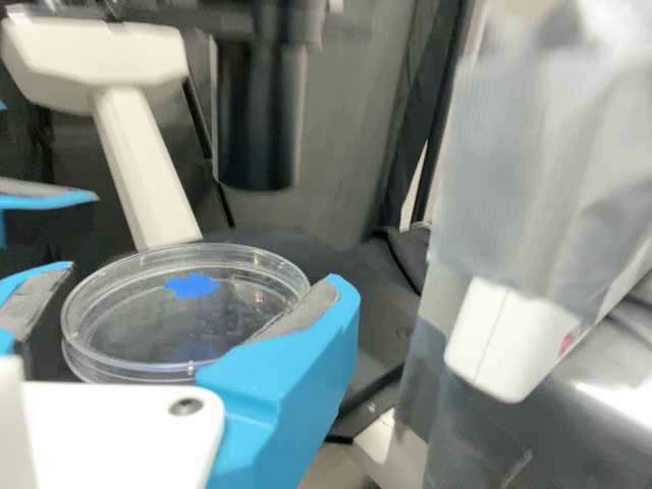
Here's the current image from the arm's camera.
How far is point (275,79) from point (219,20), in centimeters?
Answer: About 3 centimeters
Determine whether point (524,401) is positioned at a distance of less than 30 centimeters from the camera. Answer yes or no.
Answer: Yes
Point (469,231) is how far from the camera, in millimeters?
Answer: About 101 millimeters
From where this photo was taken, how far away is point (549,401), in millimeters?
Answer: About 110 millimeters
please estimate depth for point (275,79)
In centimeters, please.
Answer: About 19 centimeters
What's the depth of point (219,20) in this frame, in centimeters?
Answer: About 17 centimeters
